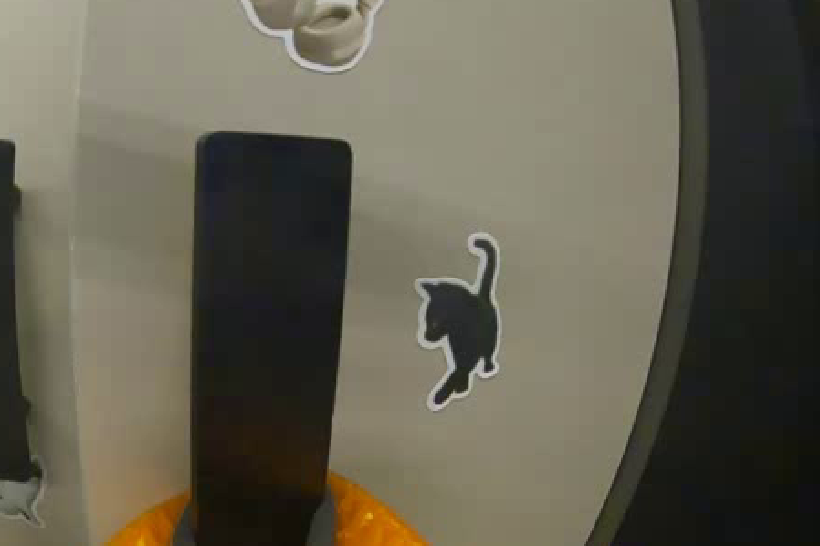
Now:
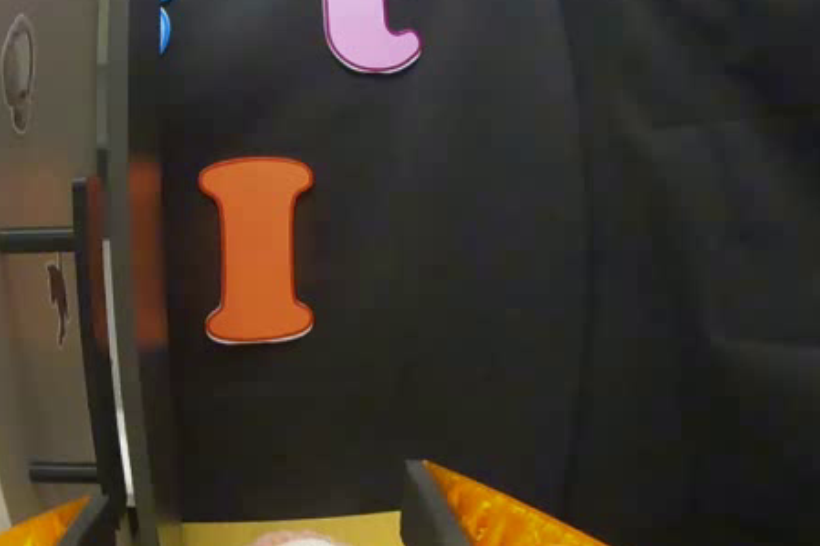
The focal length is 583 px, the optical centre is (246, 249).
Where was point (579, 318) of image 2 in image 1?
[769, 346]
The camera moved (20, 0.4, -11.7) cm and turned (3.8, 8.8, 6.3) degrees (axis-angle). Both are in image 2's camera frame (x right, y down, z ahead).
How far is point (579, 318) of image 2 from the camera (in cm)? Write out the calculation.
Same point in image 1: (769, 346)
Lens distortion: too large to triangulate
Estimated depth: about 92.7 cm
